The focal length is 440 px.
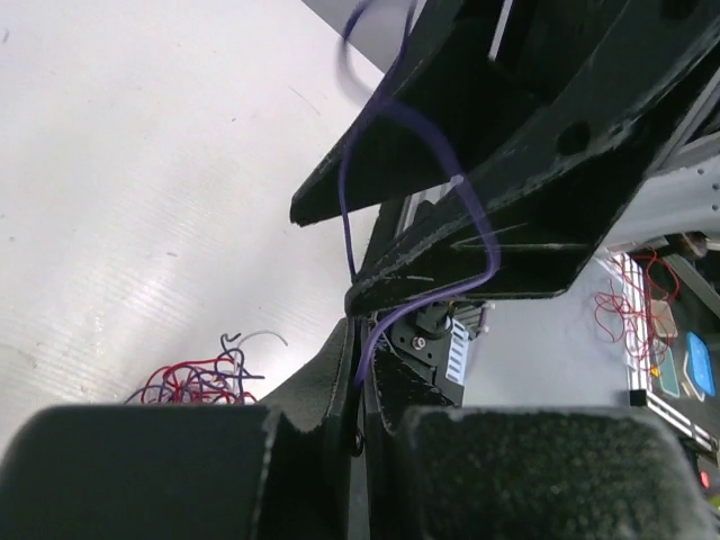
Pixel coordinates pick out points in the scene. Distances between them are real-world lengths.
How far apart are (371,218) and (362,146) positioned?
0.344 metres

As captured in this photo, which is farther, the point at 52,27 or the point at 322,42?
the point at 322,42

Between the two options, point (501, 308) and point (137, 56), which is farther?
point (501, 308)

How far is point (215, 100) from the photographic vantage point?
1.363ft

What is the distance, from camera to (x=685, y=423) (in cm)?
76.3

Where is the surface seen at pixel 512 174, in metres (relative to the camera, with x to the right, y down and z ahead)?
(0.038, -0.026, 0.113)

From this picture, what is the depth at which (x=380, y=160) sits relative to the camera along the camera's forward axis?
0.526ft

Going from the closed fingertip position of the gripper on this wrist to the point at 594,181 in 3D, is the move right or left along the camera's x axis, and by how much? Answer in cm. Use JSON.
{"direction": "right", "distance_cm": 6.7}

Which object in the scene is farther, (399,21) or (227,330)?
(399,21)

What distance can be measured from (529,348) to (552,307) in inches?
4.03

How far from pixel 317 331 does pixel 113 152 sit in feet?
0.737

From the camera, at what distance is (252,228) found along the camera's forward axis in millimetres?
400

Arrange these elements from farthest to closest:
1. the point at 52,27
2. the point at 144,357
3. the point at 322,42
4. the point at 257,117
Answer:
the point at 322,42
the point at 257,117
the point at 52,27
the point at 144,357

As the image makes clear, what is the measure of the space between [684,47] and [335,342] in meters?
0.103

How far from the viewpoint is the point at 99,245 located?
0.319 metres

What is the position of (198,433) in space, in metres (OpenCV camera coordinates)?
(-0.012, 0.011, 0.032)

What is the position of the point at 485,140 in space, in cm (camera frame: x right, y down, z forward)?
(4.7, -5.3, 17.0)

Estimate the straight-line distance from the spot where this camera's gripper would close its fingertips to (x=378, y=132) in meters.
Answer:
0.067

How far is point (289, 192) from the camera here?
1.433 ft

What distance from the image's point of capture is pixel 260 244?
1.314 ft

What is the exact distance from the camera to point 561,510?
0.094 feet

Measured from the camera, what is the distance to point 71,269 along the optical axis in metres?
0.303

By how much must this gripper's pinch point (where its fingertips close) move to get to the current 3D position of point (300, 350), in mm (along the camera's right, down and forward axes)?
(-54, 48, 245)

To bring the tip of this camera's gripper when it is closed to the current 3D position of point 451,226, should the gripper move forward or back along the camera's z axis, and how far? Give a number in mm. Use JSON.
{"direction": "back", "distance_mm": 26}

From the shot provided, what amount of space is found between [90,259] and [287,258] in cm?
16.0

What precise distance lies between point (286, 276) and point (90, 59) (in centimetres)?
23.8

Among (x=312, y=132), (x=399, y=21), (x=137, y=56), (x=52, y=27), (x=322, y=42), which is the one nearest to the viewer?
(x=52, y=27)
